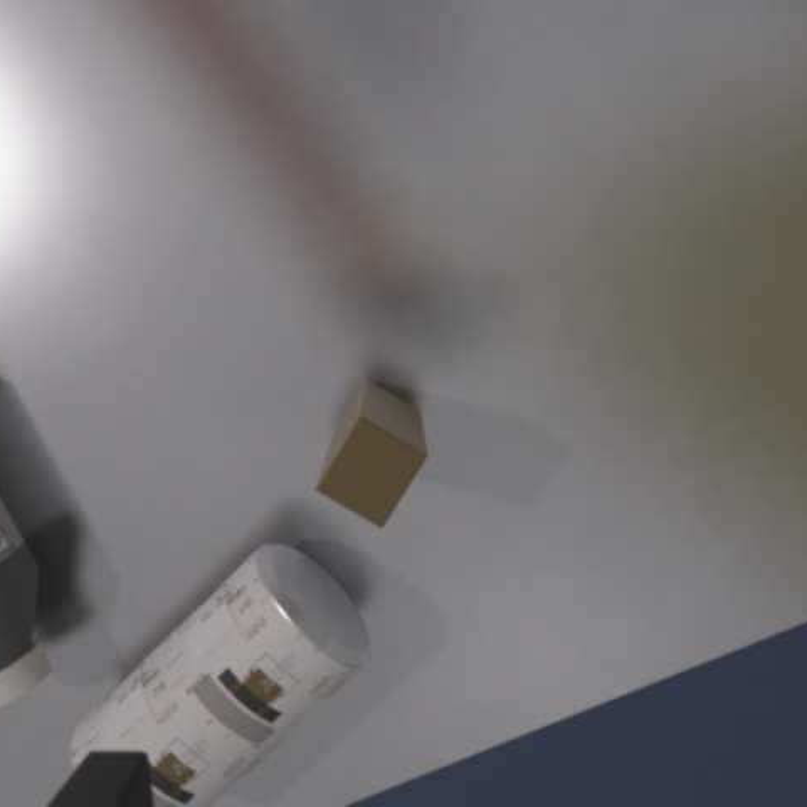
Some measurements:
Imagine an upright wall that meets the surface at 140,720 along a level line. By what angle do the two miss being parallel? 51 deg
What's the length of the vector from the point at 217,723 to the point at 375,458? 13.0 cm
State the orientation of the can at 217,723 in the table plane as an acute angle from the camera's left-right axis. 45 deg
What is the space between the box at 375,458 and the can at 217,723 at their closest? 4.7 cm
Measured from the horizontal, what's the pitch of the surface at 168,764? 2 deg
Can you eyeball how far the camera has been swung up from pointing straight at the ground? 10 deg
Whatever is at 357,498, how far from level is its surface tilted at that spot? 0 deg
